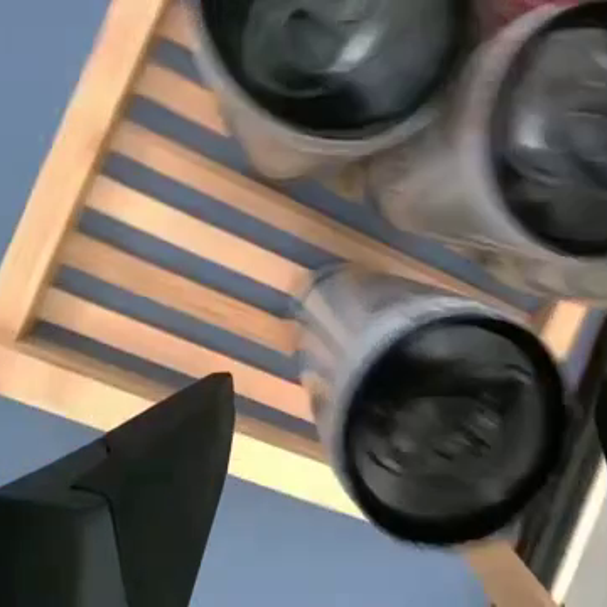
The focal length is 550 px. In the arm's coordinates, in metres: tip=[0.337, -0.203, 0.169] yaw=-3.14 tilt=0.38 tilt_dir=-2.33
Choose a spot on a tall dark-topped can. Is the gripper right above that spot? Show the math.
Tall dark-topped can: pixel (445, 424)
Spot straight below the gripper: (410, 393)
Offset right in the image ≈ 0.008 m
Offset up in the image ≈ -0.007 m
Image right, in the arm's axes = (cos(yaw), sin(yaw)) = (cos(-3.14), sin(-3.14)) = (-1.000, -0.002)
Image up, in the arm's axes = (-sin(yaw), cos(yaw)) = (0.002, -1.000)
Move = offset right × image right + offset up × image up = 0.008 × (-1.000, -0.002) + (-0.007) × (0.002, -1.000) = (-0.008, 0.007) m
Goal = tip + move = (0.337, -0.203) + (-0.008, 0.007) = (0.329, -0.196) m
Distance to move = √((-0.008)² + 0.007²) = 0.011 m
Lined up (within 0.02 m)? 0.011 < 0.02, so yes
